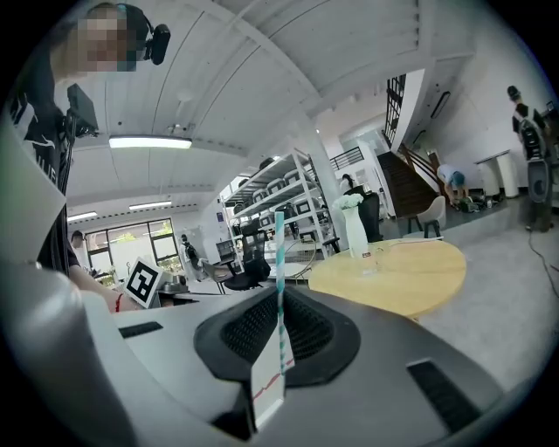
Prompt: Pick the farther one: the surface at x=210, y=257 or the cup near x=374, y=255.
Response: The surface at x=210, y=257

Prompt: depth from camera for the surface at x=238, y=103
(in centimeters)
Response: About 149.4 cm

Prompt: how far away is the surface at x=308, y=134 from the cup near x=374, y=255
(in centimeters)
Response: About 209.8 cm

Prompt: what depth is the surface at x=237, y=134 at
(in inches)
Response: About 85.6 in

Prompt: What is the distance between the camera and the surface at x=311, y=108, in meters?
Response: About 1.707 m

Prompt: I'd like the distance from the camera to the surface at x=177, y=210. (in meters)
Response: About 4.326 m

